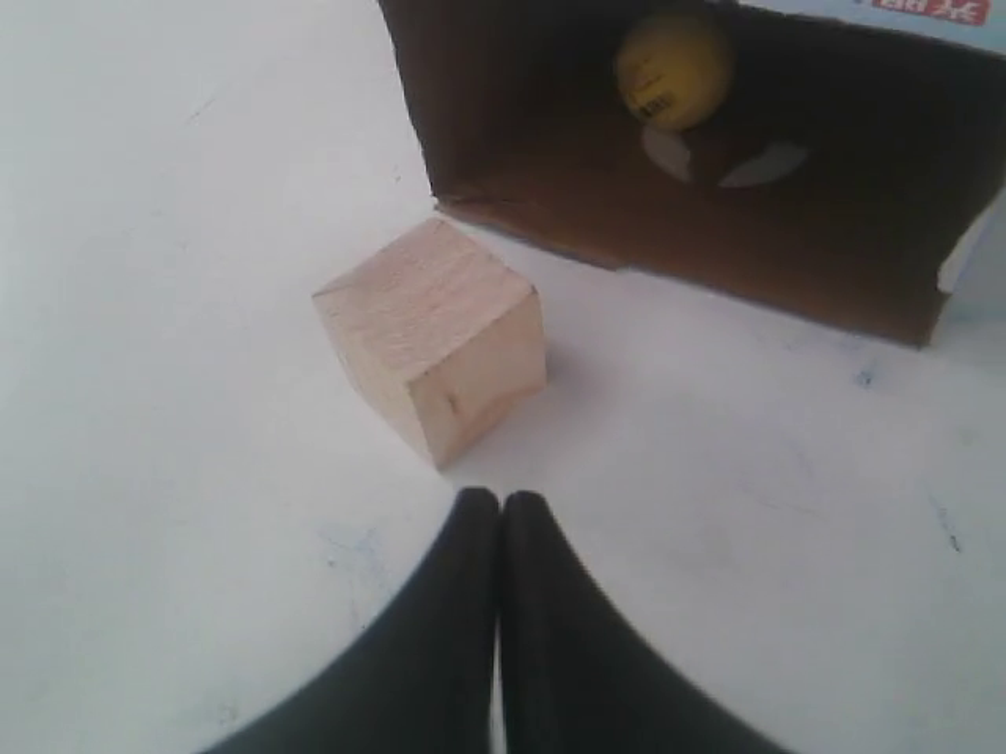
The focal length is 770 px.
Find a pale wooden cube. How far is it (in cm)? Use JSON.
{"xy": [431, 335], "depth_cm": 27.3}
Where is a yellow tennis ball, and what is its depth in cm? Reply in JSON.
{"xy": [673, 69], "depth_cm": 39.9}
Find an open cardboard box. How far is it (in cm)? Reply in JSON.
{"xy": [818, 237], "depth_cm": 35.8}
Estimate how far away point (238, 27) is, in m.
0.56
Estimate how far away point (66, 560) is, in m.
0.30
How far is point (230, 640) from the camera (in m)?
0.28
